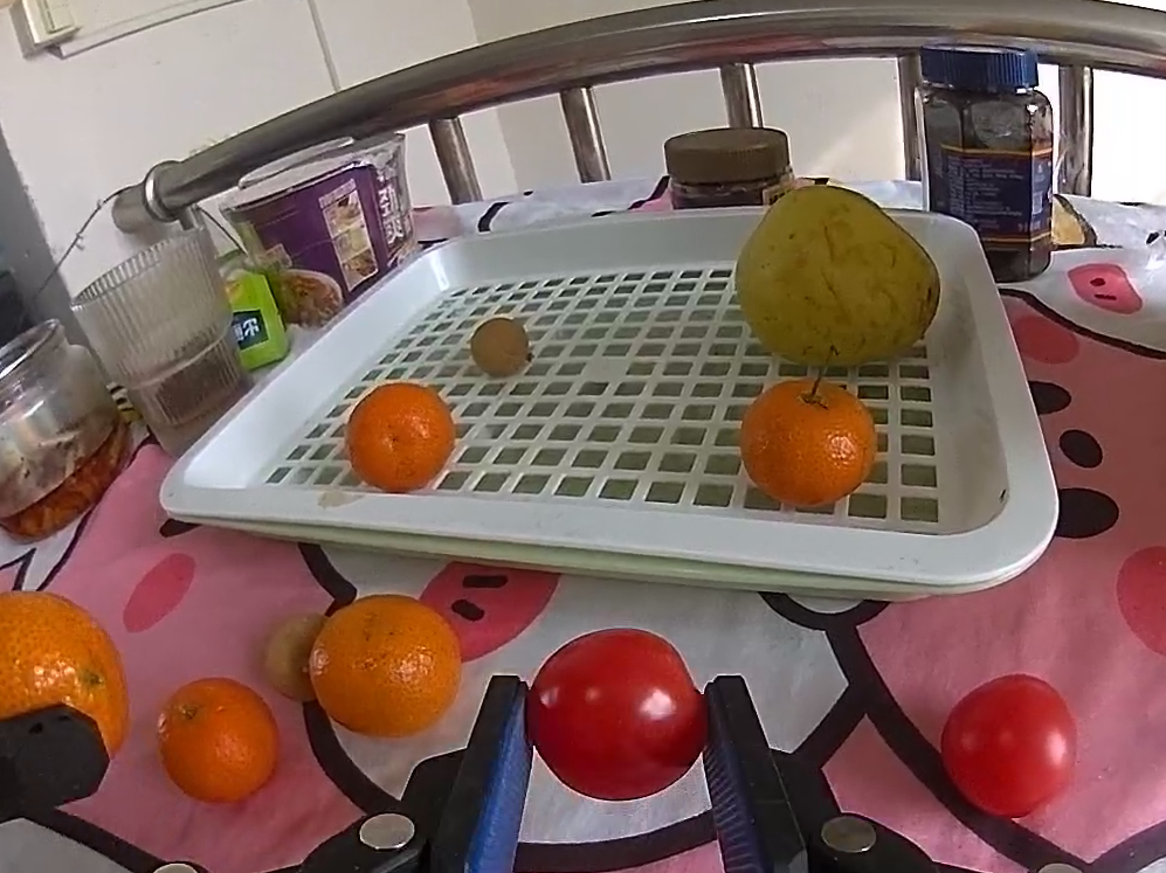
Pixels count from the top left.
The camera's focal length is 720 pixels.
### Would you mind estimating how wide the red tomato seen at (616,709) is (millimetres)? Roughly is fine.
28 millimeters

### Checking: how far is the white slotted tray seen at (598,462) from my camera right now (millimetres)? Roughly is fine.
243 millimeters

### Compare the small brown fruit seen at (285,651) with the red tomato seen at (616,709): which one is closer to the camera?
the red tomato

